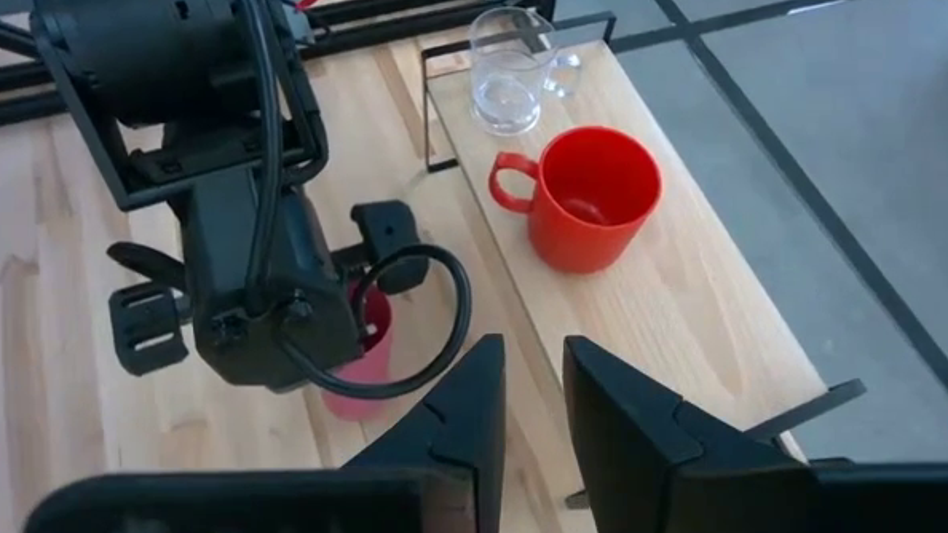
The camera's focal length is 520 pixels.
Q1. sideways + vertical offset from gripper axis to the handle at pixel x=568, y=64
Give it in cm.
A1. right 4.9, then up 6.3

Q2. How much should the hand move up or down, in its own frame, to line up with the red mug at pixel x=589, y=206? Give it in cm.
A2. down 5.0

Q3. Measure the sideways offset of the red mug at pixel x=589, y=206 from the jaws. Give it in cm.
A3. right 6.6

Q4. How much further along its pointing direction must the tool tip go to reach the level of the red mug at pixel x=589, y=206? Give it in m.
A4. 0.335

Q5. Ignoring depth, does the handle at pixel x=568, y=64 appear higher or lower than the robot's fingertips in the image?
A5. higher

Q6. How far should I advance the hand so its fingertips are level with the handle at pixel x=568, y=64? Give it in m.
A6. 0.374

